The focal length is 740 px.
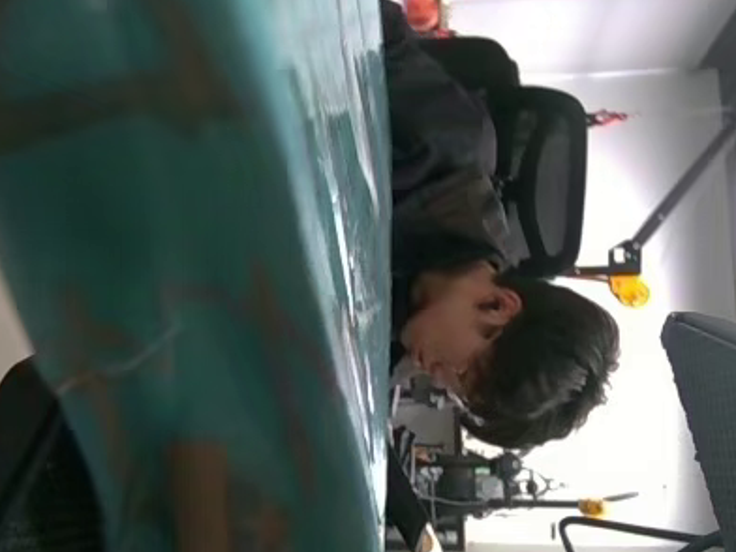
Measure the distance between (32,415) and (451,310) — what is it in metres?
0.858

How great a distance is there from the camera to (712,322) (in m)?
0.096

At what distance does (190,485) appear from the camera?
0.206ft

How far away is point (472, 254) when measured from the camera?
3.058 feet

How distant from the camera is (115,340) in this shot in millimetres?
60

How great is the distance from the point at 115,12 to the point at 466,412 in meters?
0.886

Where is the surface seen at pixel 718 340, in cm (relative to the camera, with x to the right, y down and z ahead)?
(4.2, 0.8, 8.9)

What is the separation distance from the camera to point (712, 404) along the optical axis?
91 mm

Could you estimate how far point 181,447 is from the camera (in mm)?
62

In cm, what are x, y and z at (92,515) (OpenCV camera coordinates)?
(-2.6, 2.3, 7.0)

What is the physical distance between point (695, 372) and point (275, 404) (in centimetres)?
6.0

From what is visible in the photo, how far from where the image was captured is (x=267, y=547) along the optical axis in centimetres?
6.5

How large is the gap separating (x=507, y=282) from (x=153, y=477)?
0.877 meters

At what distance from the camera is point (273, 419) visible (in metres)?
0.062

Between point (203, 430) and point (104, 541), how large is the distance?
0.071 feet

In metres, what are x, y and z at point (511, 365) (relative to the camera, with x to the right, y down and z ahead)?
(0.170, 0.106, 0.884)

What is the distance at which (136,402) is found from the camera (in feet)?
0.200
